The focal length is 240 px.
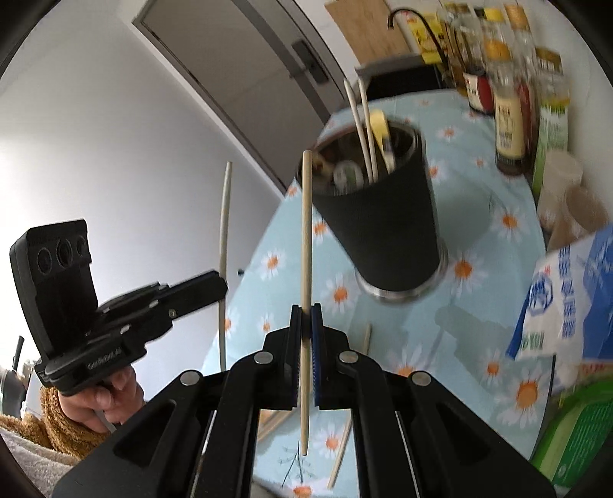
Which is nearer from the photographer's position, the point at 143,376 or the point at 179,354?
the point at 143,376

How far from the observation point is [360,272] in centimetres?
26.5

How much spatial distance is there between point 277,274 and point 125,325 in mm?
282

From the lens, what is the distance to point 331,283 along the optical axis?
12.23 inches

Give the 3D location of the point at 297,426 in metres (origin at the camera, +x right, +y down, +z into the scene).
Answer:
(-0.007, 0.196, 0.214)

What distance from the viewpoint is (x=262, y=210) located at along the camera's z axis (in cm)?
186.0

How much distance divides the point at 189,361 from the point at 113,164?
130.7 cm

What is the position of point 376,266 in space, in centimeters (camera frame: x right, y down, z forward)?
(6.8, 1.1, 21.3)

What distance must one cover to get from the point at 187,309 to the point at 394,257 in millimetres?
166

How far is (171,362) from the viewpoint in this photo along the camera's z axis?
3.943 feet

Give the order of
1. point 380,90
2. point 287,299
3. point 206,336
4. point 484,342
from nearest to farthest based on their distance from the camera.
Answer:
point 484,342
point 287,299
point 380,90
point 206,336

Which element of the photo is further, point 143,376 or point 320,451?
point 143,376

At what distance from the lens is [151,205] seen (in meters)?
1.150

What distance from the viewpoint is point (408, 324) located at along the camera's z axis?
225 millimetres

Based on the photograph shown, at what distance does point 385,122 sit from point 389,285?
16.2 centimetres

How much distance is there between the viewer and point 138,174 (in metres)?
1.058

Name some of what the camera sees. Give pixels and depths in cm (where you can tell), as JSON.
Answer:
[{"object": "blue-and-white salt bag", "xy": [567, 299]}, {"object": "holder", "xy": [383, 230], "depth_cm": 16.7}]

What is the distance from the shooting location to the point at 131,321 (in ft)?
0.352
